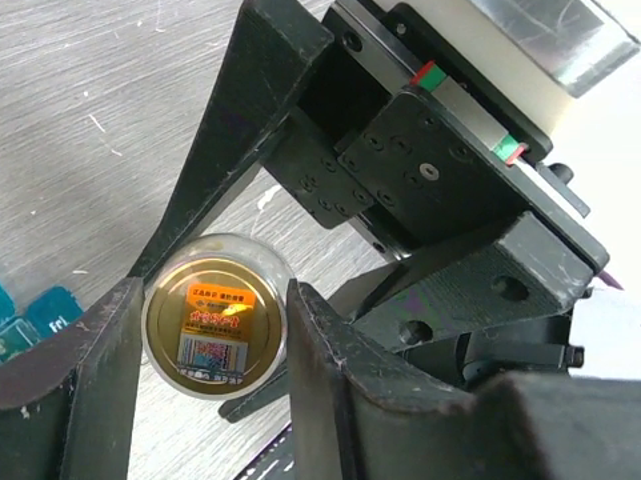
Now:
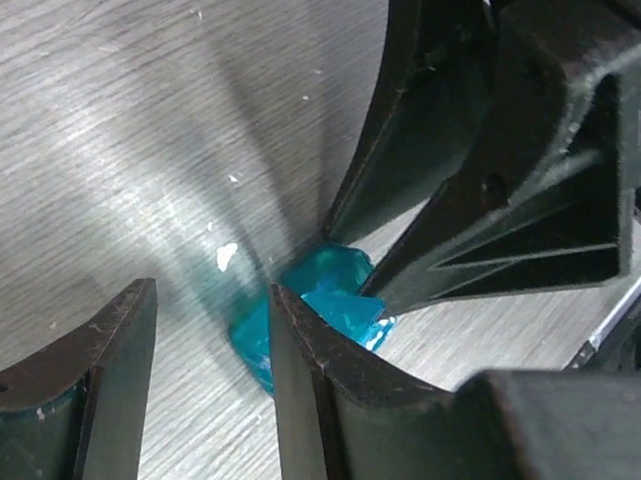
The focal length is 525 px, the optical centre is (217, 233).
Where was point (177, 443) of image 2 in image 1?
out of view
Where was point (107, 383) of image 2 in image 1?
on the gripper
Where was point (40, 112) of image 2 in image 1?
out of view
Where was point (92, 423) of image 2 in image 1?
on the gripper
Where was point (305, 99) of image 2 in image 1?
[33, 213]
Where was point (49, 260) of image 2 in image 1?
out of view
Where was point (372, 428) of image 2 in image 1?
on the gripper
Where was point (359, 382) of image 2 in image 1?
on the gripper
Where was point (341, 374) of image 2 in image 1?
on the gripper
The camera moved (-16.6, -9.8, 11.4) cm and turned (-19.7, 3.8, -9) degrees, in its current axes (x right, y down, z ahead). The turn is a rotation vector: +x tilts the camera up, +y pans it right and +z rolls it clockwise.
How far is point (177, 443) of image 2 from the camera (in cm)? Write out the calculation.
Match in image 1: out of view, so can't triangulate
Depth by eye ≈ 18.4 cm
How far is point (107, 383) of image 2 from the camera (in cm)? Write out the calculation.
Match in image 1: it moves with the camera, so can't triangulate
Depth by eye ≈ 8.2 cm
